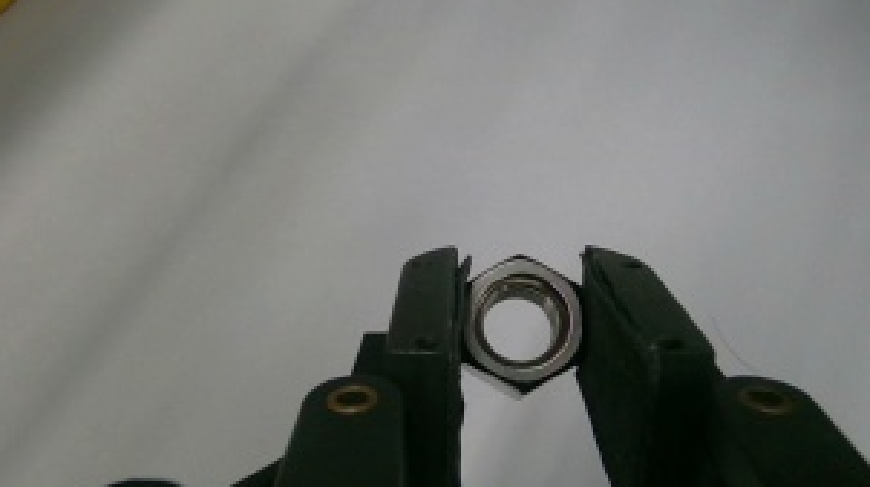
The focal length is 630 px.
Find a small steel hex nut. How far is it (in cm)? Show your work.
Pixel: (517, 278)
Opposite edges: (522, 257), (522, 390)
Size in the image = 390 − 257 = 133 px
True size ≈ 2.0 cm
Depth = focal length × true size ÷ size in the image = 630 × 2.0 ÷ 133 = 9.5 cm
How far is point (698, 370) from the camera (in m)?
0.07
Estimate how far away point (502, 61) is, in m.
0.22
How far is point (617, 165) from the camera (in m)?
0.20
